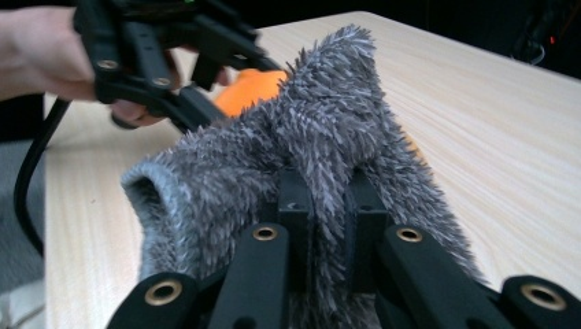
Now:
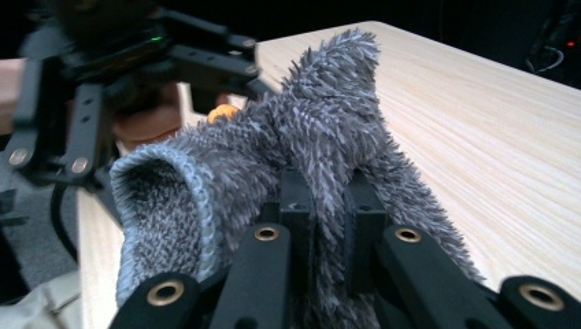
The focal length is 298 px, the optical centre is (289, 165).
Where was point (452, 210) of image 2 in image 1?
[452, 199]
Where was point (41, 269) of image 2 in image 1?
[17, 273]
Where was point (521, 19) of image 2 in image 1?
[505, 15]
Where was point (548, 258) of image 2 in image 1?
[551, 246]
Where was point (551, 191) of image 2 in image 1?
[549, 177]
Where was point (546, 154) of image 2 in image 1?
[541, 141]
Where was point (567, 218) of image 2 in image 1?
[568, 205]
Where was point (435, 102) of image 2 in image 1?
[427, 90]
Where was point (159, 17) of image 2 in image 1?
out of view
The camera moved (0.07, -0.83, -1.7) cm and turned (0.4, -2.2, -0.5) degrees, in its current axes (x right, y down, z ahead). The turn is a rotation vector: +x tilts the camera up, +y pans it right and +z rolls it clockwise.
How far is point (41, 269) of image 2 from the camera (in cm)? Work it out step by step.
In image 1: (17, 273)
Lens distortion: small
Corrected for the turn = (17, 273) rotated by (-0.4, 2.2, 0.5) degrees = (36, 269)
Disparity in x = 36 - 41 = -5 px, too small to triangulate
Depth ~ 102.0 cm
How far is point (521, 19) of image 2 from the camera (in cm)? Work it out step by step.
In image 1: (505, 15)
Lens distortion: small
Corrected for the turn = (505, 15) rotated by (-0.4, 2.2, 0.5) degrees = (523, 15)
Disparity in y = 15 - 19 = -4 px, too small to triangulate
Depth ~ 127.7 cm
